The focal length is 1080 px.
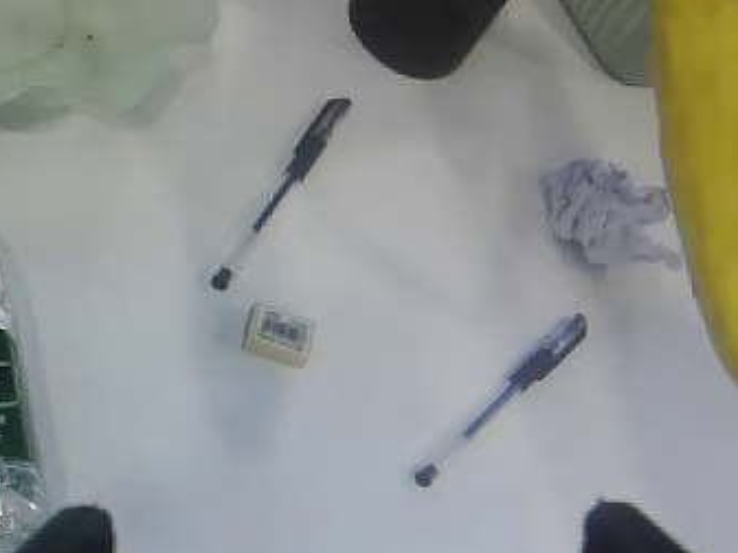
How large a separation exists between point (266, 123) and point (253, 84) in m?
0.026

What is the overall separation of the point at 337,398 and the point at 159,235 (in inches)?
4.58

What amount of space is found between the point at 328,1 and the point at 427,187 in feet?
0.438

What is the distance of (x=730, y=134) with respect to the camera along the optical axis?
32.0cm

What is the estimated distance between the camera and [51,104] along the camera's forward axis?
530 mm

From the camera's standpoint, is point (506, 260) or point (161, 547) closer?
point (161, 547)

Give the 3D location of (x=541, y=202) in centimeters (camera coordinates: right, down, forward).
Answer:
(10.1, -4.3, 64.1)

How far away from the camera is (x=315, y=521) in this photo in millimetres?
480

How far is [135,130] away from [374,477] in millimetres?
210

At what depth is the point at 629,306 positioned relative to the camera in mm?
630

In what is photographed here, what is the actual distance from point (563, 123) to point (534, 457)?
0.233m

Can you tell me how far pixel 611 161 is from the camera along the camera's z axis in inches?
26.98

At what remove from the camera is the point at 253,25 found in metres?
0.613

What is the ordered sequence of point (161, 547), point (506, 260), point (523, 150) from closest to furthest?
point (161, 547) → point (506, 260) → point (523, 150)

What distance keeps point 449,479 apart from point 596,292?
0.164 meters

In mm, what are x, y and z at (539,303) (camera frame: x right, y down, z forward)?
(94, 15, 601)

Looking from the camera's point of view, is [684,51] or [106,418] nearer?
[684,51]

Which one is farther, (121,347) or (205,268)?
(205,268)

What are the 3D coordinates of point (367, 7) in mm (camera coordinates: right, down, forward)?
(-1, -156, 630)

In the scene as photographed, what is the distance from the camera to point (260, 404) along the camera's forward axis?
0.497 m

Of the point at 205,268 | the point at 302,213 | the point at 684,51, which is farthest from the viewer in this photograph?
the point at 302,213

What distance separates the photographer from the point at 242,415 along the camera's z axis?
1.609 feet

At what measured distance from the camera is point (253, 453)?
1.586 ft
